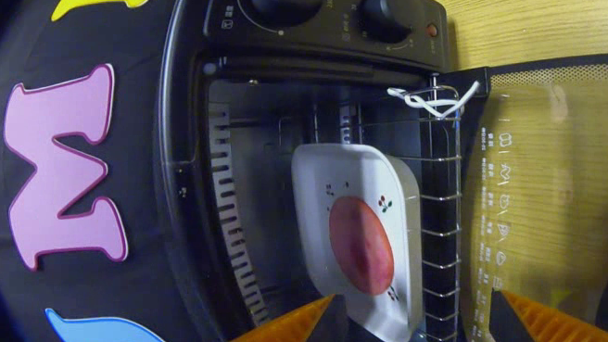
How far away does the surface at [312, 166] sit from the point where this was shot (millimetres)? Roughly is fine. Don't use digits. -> Two hundred twenty-eight millimetres
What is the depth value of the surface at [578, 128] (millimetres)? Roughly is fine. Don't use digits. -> One hundred nineteen millimetres
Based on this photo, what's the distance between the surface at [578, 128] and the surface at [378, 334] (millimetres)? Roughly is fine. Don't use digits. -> Two hundred three millimetres
